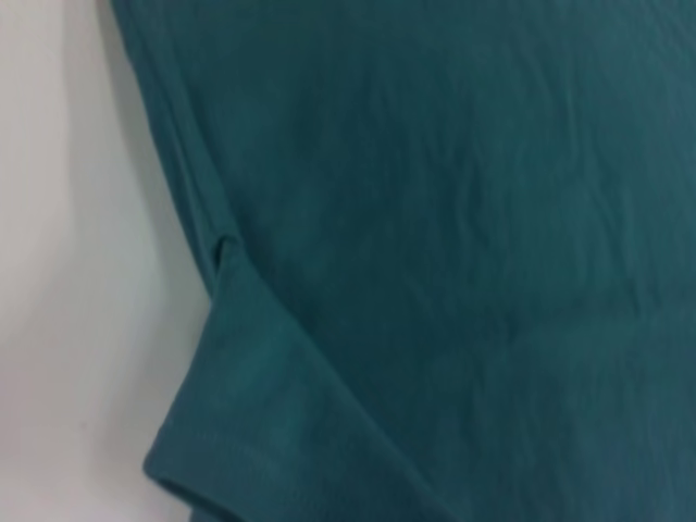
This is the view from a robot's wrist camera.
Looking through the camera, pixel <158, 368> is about 23.3 centimeters away.
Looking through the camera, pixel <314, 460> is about 23.8 centimeters away.
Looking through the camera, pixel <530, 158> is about 35.9 centimeters away.
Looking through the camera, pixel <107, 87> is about 26.4 centimeters away.
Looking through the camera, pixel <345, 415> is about 25.1 centimeters away.
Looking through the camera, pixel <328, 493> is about 23.6 centimeters away.
